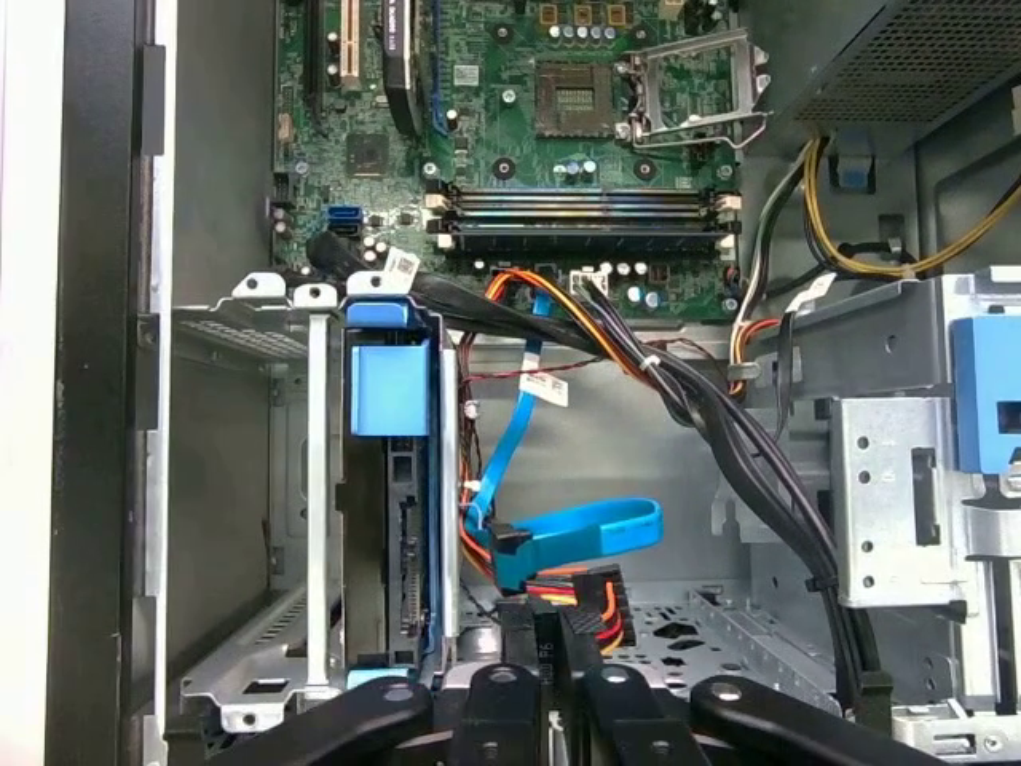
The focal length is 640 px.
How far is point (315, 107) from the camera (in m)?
0.322
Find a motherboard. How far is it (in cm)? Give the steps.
Location: (458, 134)
Opposite edges: (275, 161), (736, 161)
Apparent size = 736 − 275 = 461 px
True size ≈ 24.3 cm
Distance = focal length × true size ÷ apparent size = 640 × 24.3 ÷ 461 = 33.7 cm
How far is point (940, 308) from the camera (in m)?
0.190
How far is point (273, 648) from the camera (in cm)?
21.8
